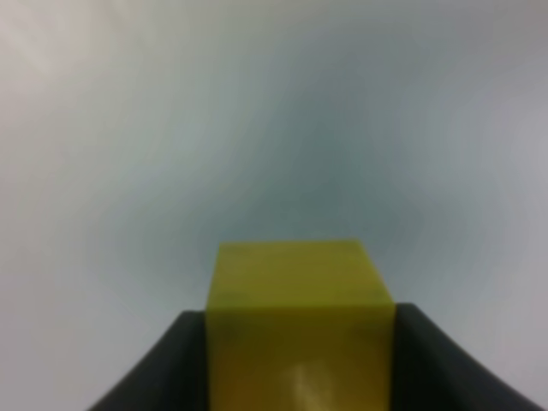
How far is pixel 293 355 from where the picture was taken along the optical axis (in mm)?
113

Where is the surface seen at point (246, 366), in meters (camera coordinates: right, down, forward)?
(-0.006, 0.034, 0.113)

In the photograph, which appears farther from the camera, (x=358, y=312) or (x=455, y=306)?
(x=455, y=306)

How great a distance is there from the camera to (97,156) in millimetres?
187

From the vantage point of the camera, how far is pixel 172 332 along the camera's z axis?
104mm

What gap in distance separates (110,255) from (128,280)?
0.012m

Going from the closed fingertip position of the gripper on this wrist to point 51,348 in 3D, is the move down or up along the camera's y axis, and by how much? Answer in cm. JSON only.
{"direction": "down", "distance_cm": 2.4}

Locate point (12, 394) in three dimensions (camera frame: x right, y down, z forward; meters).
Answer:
(-0.103, 0.074, 0.207)

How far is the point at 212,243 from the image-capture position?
206mm

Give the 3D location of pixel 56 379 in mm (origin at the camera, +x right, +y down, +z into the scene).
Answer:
(-86, 69, 210)

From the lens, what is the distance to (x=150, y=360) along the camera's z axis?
0.306 ft

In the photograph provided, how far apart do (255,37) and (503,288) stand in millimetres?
160

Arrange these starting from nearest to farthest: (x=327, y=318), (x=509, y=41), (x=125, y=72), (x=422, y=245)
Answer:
(x=327, y=318), (x=125, y=72), (x=509, y=41), (x=422, y=245)

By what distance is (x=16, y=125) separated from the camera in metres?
0.179

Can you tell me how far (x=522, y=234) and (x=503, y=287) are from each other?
2.6cm

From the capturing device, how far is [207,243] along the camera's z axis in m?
0.205

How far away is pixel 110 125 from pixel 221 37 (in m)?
0.050

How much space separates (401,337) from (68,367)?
154 millimetres

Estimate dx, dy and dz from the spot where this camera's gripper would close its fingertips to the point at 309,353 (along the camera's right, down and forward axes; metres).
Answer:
(0.003, 0.001, -0.007)

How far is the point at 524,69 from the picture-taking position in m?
0.210

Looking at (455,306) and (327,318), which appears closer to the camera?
(327,318)

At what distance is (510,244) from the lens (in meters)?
0.234

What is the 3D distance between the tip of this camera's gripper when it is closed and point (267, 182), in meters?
0.093

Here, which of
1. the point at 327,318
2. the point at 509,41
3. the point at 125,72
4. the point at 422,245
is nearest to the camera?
the point at 327,318

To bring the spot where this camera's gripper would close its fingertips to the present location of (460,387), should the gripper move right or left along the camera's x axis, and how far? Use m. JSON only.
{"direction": "right", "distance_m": 0.025}

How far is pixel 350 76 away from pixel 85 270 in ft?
0.411

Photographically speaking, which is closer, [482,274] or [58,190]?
[58,190]
